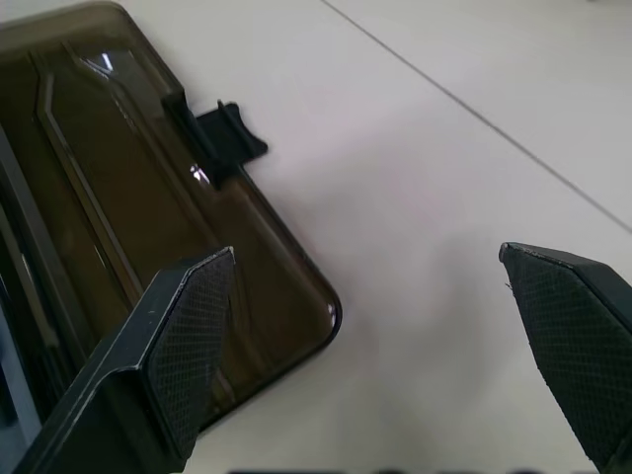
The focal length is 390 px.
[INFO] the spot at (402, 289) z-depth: 15 cm
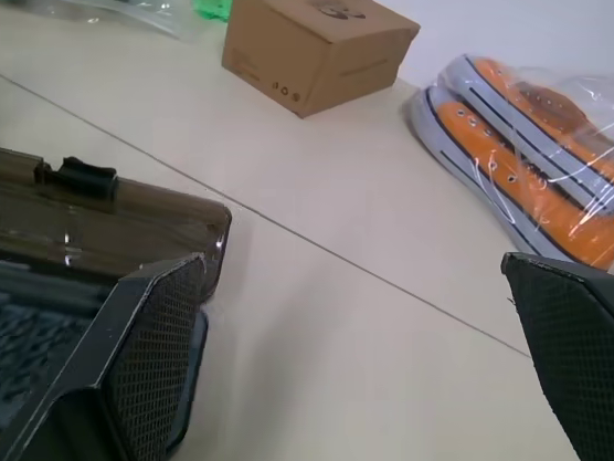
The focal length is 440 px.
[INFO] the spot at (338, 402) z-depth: 23 cm
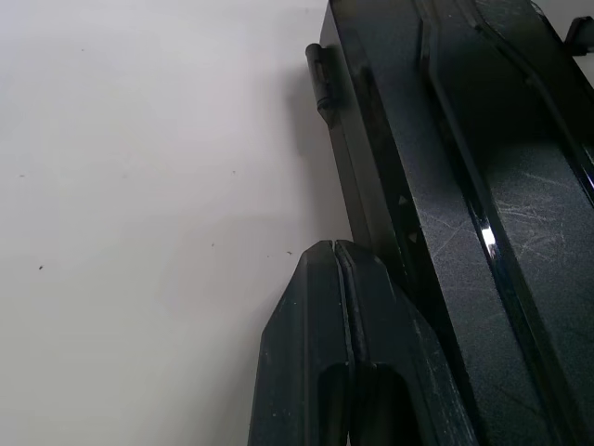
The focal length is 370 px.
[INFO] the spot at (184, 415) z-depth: 9 cm
